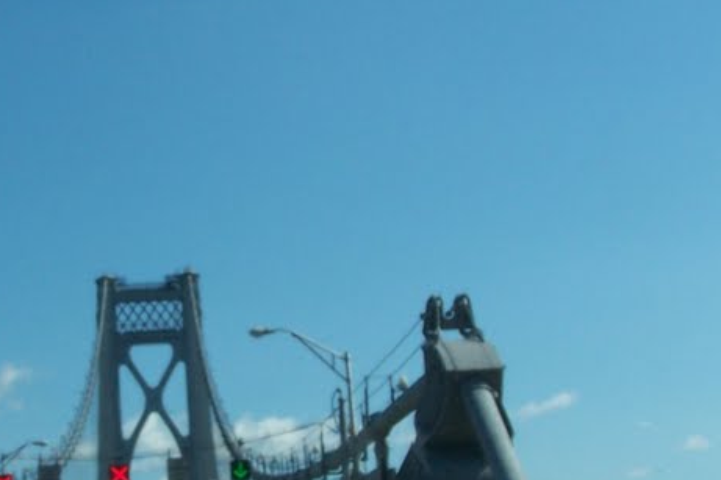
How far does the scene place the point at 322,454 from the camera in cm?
5484

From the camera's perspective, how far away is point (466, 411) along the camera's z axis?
112ft

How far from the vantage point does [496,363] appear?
34306 millimetres

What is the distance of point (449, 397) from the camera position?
34293mm

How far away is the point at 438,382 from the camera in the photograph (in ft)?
114

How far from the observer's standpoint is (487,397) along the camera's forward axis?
111 ft

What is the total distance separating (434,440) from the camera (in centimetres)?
3465

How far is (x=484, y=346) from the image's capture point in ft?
115
